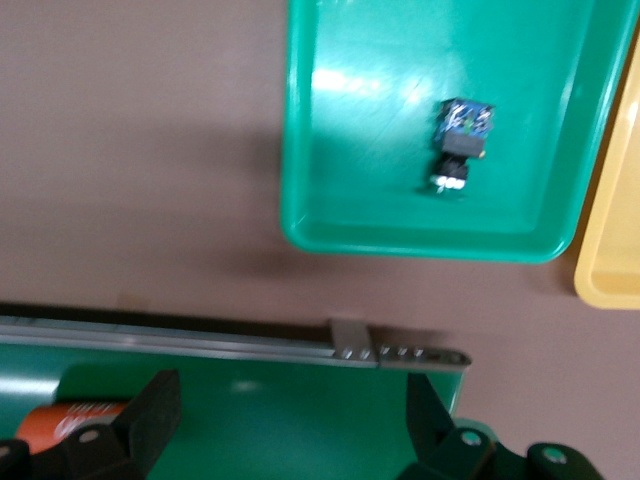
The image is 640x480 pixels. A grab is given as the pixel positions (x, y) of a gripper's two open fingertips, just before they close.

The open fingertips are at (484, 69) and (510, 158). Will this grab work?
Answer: No

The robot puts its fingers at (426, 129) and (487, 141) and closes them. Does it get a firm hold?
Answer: Yes

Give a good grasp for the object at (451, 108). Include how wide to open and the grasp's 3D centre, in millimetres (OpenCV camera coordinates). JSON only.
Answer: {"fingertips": [[420, 142], [485, 153]], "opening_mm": 57, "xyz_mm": [109, -78, 321]}

